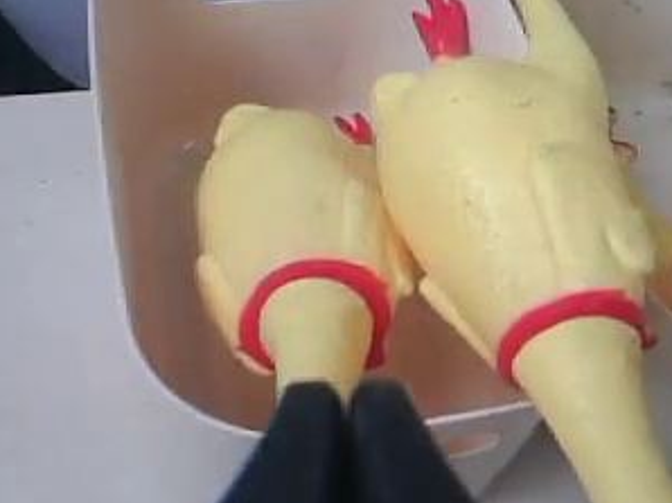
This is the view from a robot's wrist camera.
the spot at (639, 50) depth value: 0.604m
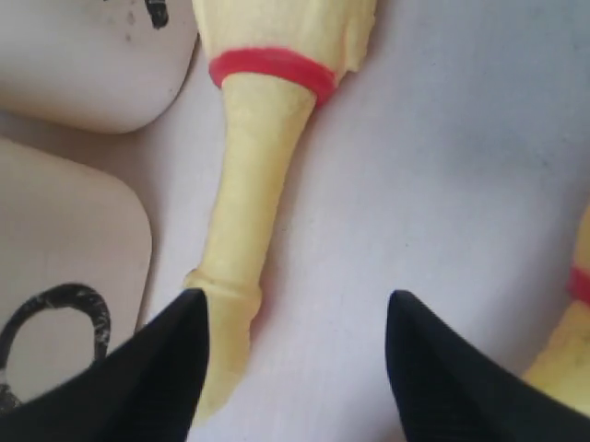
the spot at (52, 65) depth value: 0.184m
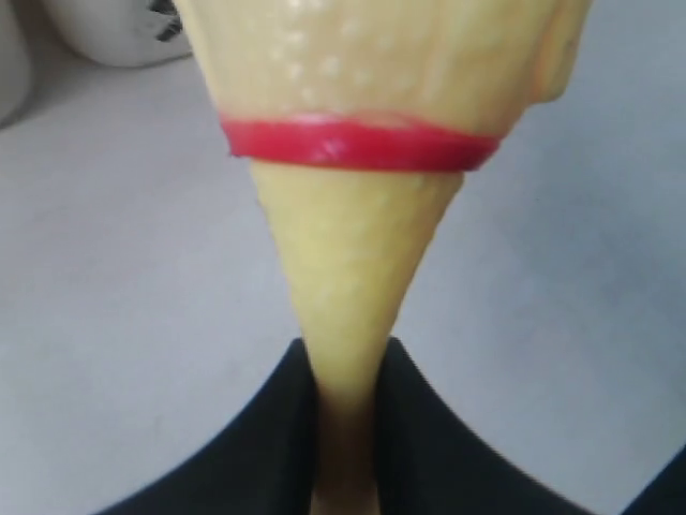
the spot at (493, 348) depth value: 0.391m
